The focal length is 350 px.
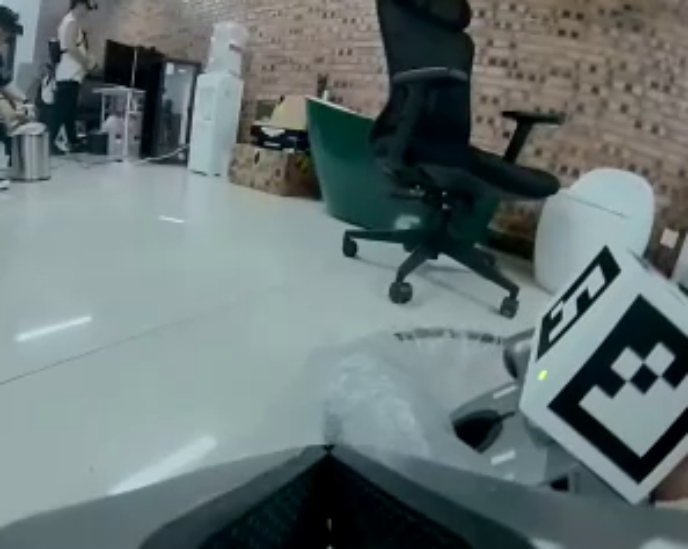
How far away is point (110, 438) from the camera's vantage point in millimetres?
374

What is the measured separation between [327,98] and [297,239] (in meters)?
1.555

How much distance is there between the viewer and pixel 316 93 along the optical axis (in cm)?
242.5

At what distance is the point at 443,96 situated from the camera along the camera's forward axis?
121.1 cm

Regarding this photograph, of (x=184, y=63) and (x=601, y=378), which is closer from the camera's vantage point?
(x=601, y=378)

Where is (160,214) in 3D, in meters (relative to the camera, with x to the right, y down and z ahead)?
(-0.795, -0.267, 1.413)

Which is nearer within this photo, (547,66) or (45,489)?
(45,489)

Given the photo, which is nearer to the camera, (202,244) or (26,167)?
(202,244)

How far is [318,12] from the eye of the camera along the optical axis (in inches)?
91.72

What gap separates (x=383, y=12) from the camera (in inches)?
41.80

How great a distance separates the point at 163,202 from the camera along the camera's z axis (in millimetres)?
1632

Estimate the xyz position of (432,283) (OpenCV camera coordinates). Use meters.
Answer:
(0.306, 0.032, 1.201)

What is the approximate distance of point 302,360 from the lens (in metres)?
0.643

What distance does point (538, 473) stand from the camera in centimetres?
13.4

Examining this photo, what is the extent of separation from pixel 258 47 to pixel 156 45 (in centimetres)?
179.9

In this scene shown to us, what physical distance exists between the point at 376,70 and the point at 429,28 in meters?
1.151

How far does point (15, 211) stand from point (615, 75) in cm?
297.8
